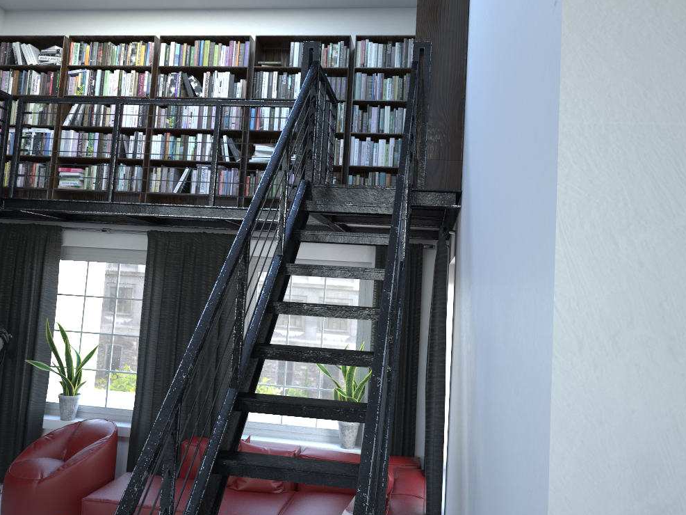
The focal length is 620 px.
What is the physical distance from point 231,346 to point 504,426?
14.8ft

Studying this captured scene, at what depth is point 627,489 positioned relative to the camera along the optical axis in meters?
0.73

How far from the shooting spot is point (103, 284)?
19.4 ft

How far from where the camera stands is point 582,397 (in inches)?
29.1

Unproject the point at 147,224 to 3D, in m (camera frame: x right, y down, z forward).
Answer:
(-1.80, -0.30, 5.64)

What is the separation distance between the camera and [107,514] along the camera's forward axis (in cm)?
448

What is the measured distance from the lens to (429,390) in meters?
3.70

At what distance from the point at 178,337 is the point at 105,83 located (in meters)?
2.42

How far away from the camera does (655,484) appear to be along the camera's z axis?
2.37ft

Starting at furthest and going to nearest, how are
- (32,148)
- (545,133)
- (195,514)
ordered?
(32,148) > (195,514) > (545,133)

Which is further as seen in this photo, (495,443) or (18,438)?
(18,438)

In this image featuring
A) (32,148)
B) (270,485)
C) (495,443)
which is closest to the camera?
(495,443)

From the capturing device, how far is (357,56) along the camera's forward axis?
17.3ft

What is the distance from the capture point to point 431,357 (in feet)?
12.2

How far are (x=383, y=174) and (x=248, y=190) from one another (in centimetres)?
118

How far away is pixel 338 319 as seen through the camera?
18.3 feet

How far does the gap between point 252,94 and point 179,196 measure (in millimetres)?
1131

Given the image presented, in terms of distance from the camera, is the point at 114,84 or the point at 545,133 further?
the point at 114,84

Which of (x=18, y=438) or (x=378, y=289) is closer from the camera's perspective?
(x=378, y=289)

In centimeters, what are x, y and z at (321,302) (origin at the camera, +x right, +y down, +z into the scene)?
(-20, 41, 561)

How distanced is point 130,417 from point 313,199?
3512 mm

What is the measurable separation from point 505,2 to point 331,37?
410 centimetres

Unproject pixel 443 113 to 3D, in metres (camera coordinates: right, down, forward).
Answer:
(0.56, -0.80, 3.39)
